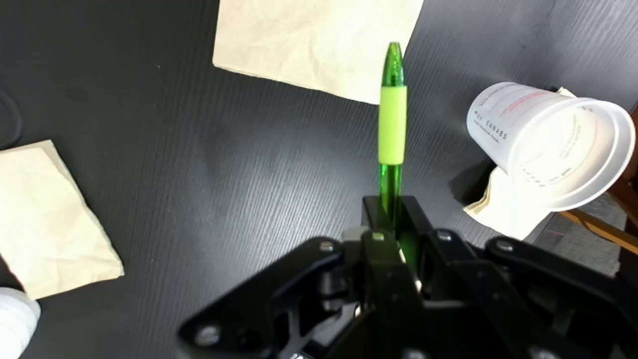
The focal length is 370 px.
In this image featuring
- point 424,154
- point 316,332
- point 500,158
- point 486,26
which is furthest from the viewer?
point 424,154

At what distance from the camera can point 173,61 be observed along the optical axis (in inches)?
12.96

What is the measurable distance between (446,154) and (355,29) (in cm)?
16.6

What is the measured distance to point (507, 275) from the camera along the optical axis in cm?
11.5

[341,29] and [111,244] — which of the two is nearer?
[341,29]

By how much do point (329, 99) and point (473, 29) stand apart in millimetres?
148

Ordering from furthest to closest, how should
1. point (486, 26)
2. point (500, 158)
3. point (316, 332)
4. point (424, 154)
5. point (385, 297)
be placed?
point (424, 154) > point (486, 26) > point (500, 158) > point (316, 332) > point (385, 297)

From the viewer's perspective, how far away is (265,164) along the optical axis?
15.16 inches

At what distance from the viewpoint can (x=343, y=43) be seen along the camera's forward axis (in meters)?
0.334

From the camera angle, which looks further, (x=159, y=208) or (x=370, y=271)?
(x=159, y=208)

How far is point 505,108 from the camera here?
1.052 ft

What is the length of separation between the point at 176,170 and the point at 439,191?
0.291 metres

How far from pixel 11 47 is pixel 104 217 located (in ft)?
0.587

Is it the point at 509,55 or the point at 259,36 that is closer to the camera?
the point at 259,36

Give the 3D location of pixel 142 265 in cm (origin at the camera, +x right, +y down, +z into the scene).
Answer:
(-21.2, 10.0, 43.3)

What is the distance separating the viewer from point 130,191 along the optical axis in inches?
15.27

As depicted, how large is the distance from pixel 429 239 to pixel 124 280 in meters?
0.430

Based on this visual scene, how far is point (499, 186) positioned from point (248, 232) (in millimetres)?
289

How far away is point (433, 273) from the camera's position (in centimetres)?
12.4

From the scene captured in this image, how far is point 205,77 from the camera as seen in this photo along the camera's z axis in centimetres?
33.8

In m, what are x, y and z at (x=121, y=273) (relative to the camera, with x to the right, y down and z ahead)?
(-0.237, 0.110, 0.435)

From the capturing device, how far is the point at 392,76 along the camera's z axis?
0.153m

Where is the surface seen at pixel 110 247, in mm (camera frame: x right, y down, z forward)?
(-240, 75, 417)
